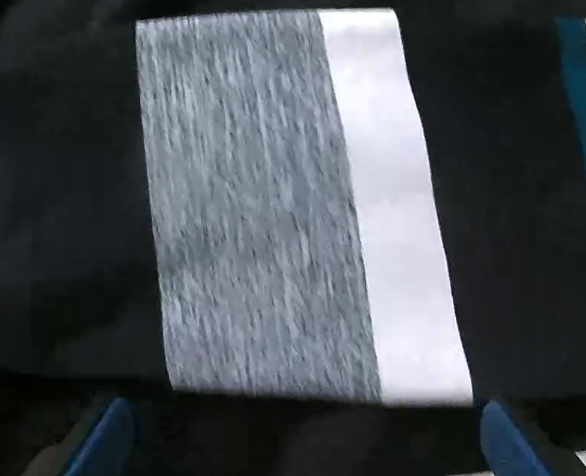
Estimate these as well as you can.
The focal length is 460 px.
Measure the straight-line distance from pixel (428, 234) to pixel (476, 269).
A. 4 centimeters
B. 2 centimeters
B.
Distance from pixel (162, 208) to pixel (132, 362)?
A. 5 centimeters
B. 28 centimeters
C. 9 centimeters
D. 16 centimeters
A.
In three-dimensional space, how far apart are pixel (562, 388) and pixel (381, 302)?
A. 7 centimeters
B. 5 centimeters
A.
does pixel (562, 388) sit further than 30 centimeters away from the lens
A. Yes
B. No
B.
